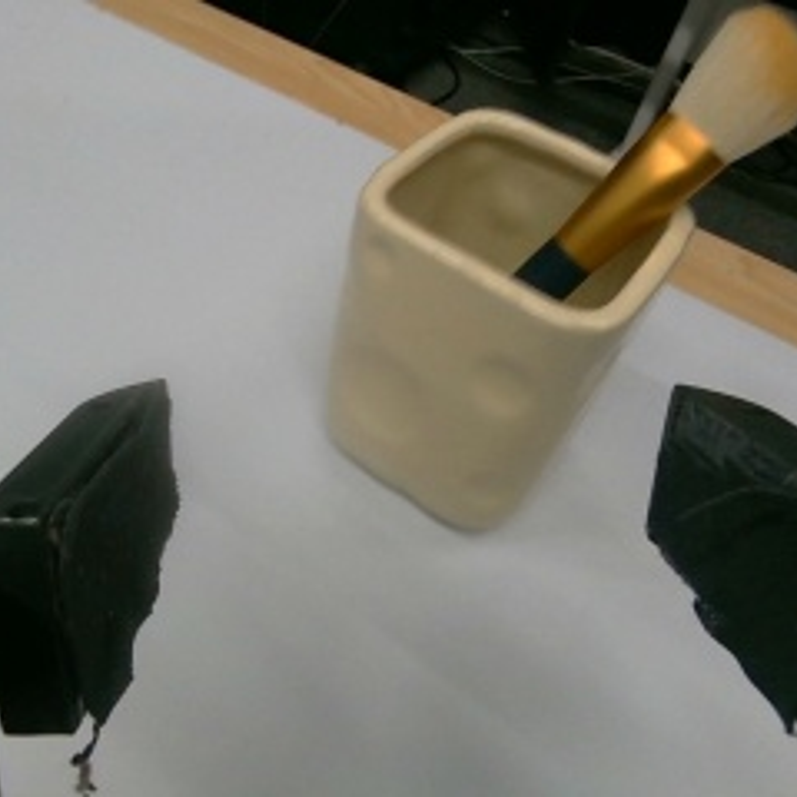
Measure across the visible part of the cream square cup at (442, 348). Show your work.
Physical size ~ 12.8 cm
Endpoints: (367, 470), (572, 140)
Apparent size = sqrt((572 - 367)**2 + (470 - 140)**2) = 388 px
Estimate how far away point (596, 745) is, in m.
0.22
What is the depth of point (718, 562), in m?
0.08
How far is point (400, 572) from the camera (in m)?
0.25
